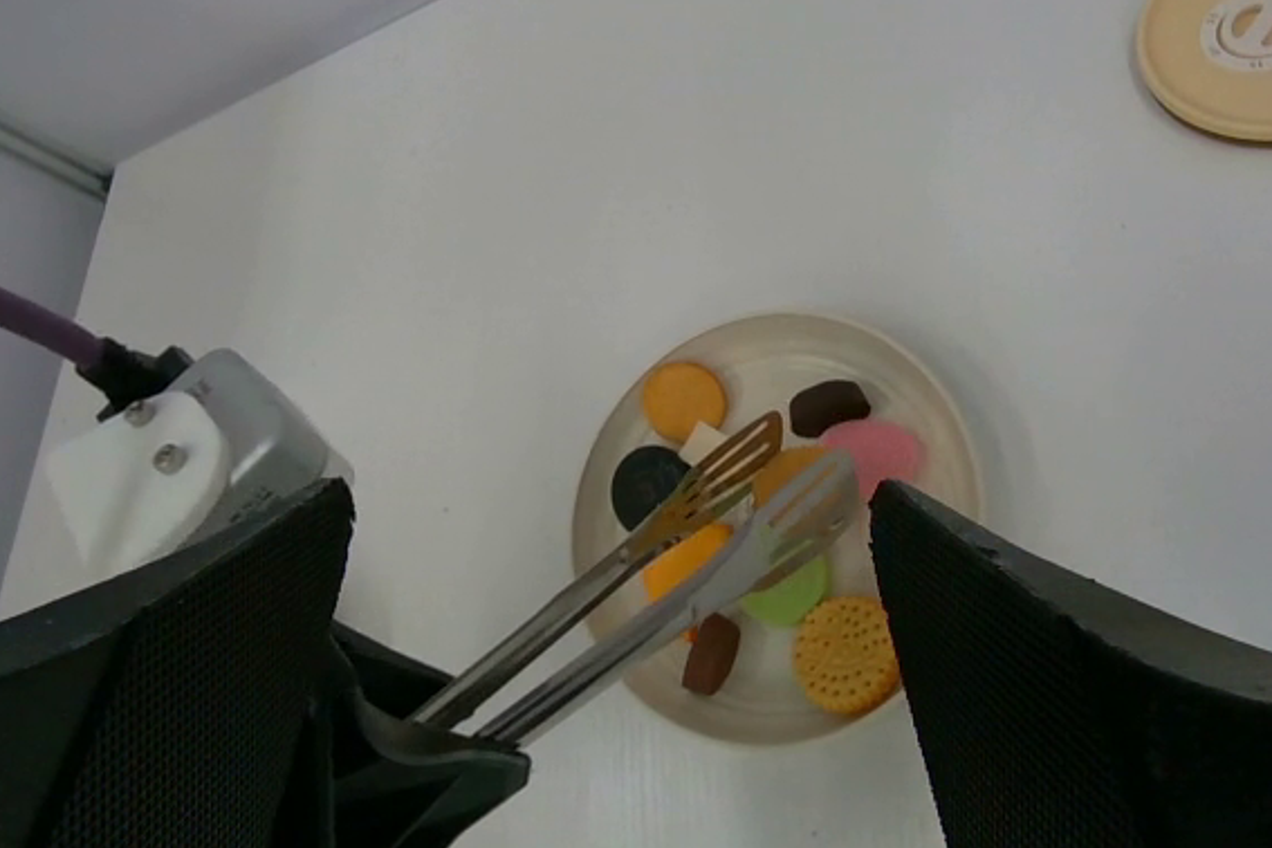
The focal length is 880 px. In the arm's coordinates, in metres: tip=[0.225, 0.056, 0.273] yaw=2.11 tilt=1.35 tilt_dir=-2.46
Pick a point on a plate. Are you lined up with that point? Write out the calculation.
Plate: pixel (934, 438)
Where the gripper would land if lowered vertically: (944, 657)
Gap right in the image ≈ 0.011 m
Gap up in the image ≈ 0.089 m
Image right, in the arm's axes = (cos(yaw), sin(yaw)) = (cos(2.11), sin(2.11)) = (-0.513, 0.858)
Image up, in the arm's axes = (-sin(yaw), cos(yaw)) = (-0.858, -0.513)
Move = gap right × image right + gap up × image up = 0.011 × (-0.513, 0.858) + 0.089 × (-0.858, -0.513) = (-0.082, -0.036) m
Target = tip + move = (0.225, 0.056) + (-0.082, -0.036) = (0.143, 0.020) m
Distance to move = √((-0.082)² + (-0.036)²) = 0.090 m
Lined up (within 0.02 m)? 0.090 ≥ 0.02, so no
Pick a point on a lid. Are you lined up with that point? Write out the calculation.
Lid: pixel (1255, 16)
Where the gripper would land if lowered vertically: (944, 657)
Gap right in the image ≈ 0.169 m
Gap up in the image ≈ 0.249 m
Image right, in the arm's axes = (cos(yaw), sin(yaw)) = (cos(2.11), sin(2.11)) = (-0.513, 0.858)
Image up, in the arm's axes = (-sin(yaw), cos(yaw)) = (-0.858, -0.513)
Move = gap right × image right + gap up × image up = 0.169 × (-0.513, 0.858) + 0.249 × (-0.858, -0.513) = (-0.300, 0.017) m
Target = tip + move = (0.225, 0.056) + (-0.300, 0.017) = (-0.075, 0.073) m
Distance to move = √((-0.300)² + 0.017²) = 0.300 m
Lined up (within 0.02 m)? 0.300 ≥ 0.02, so no
